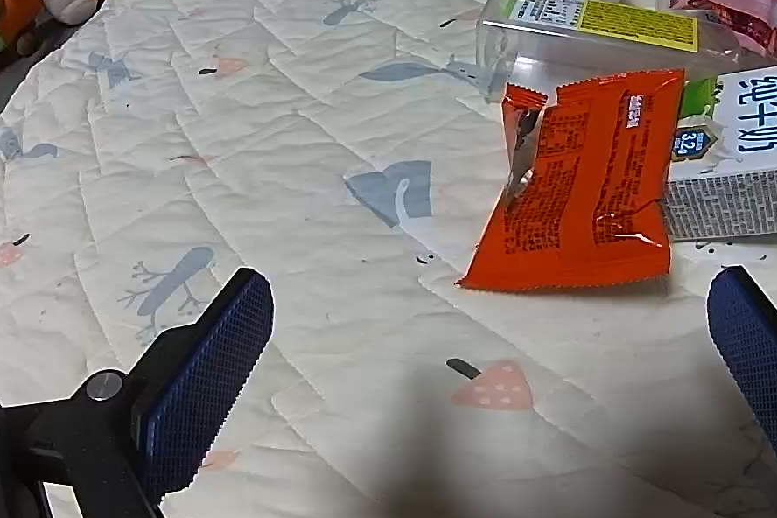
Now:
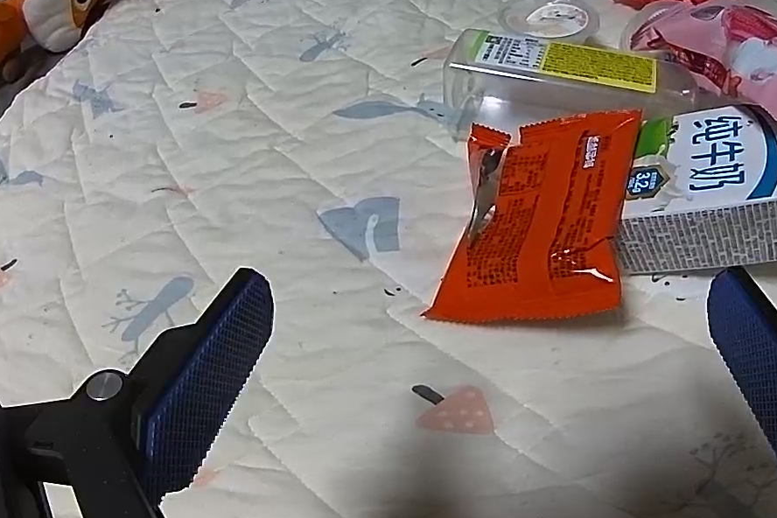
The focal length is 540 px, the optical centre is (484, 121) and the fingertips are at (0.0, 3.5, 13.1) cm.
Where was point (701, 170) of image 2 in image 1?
[749, 130]
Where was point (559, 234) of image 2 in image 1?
[604, 196]
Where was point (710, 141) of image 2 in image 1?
[758, 101]
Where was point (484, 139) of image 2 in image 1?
[519, 99]
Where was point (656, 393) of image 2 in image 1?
[701, 366]
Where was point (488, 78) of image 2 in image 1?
[523, 36]
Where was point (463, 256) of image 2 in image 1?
[500, 221]
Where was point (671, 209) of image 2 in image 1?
[720, 171]
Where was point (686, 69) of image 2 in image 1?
[728, 29]
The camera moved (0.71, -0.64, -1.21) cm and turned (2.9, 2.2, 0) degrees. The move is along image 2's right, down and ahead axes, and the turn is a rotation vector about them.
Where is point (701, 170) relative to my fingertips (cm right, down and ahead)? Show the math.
Same point in image 1: (749, 130)
Lens distortion: too large to triangulate
Depth by eye ≈ 21.0 cm
Right of the camera ≈ 9.0 cm
Down from the camera ≈ 2.0 cm
Offset = (right, down, depth) - fingertips = (9.0, 2.0, 21.0) - (0.0, 3.5, 13.1) = (9.0, -1.5, 7.9) cm
Between the fingers? no
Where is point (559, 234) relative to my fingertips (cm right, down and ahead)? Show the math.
Same point in image 1: (604, 196)
Lens distortion: small
Without the rotation = (604, 196) rotated by (-2.9, -2.2, 0) degrees = (583, 223)
Shift in x = 583 - 559 = 24 px
Pixels from centre = 583 - 484 = 99 px
Depth = (focal length · move right - pixels from centre · move ahead) / shift = (540 · 0.71 - 99 · (-1.21)) / 24 = (383.4 - (-119.79)) / 24 = 503.19 / 24 = 21.0 cm
Right of the camera = (x - centre x) · depth / focal length = (559 - 484) · 21.0 / 540 = 2.9 cm
Down from the camera = (y - centre y) · depth / focal length = (234 - 121) · 21.0 / 540 = 4.4 cm
Offset = (right, down, depth) - fingertips = (2.9, 4.4, 21.0) - (0.0, 3.5, 13.1) = (2.9, 0.9, 7.9) cm
Between the fingers? no
